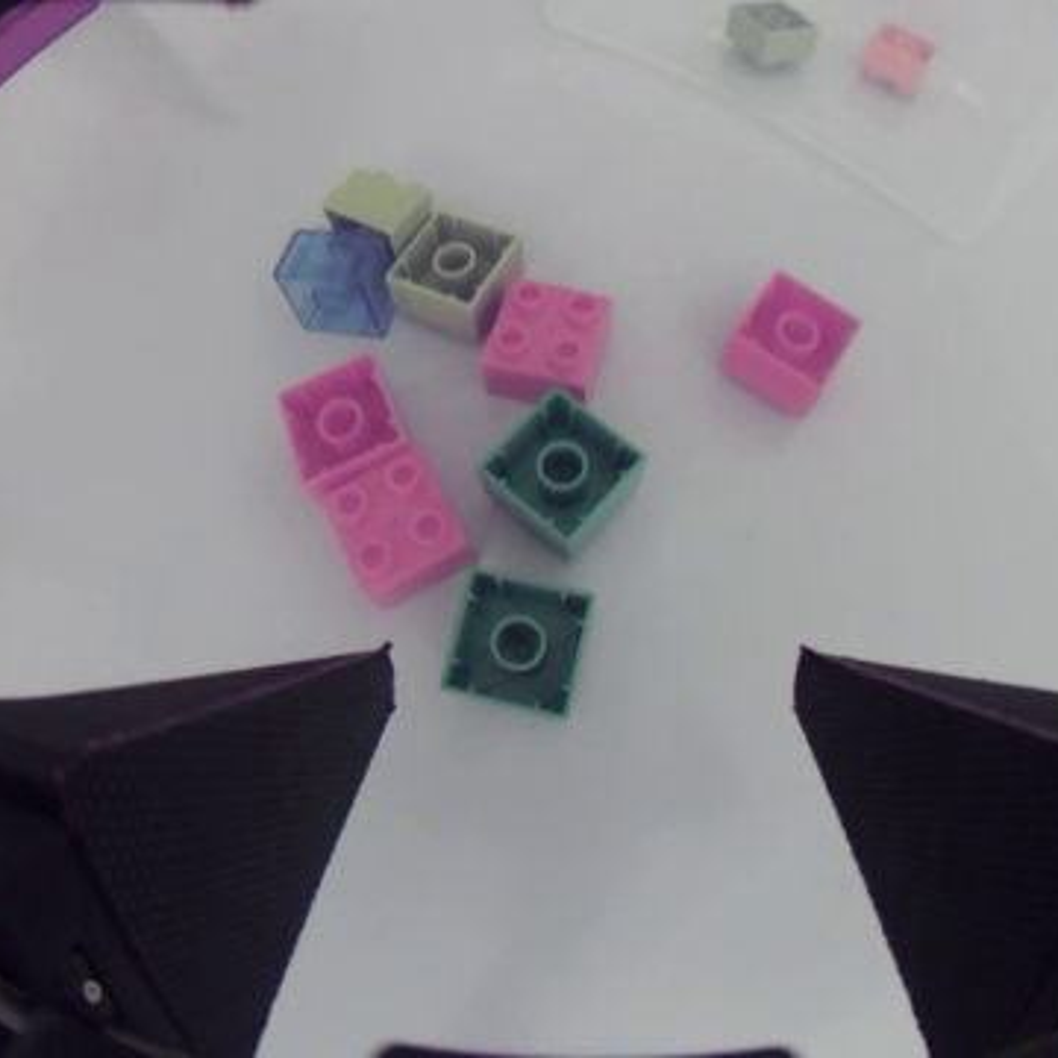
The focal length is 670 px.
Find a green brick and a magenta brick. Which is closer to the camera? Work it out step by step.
Green brick: at (515, 656), depth ≈ 16.1 cm
Magenta brick: at (783, 351), depth ≈ 19.0 cm
Depths: 16.1 < 19.0
Answer: green brick
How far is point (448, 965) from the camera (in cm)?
14.5
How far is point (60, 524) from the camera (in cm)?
18.1
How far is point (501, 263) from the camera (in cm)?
19.1
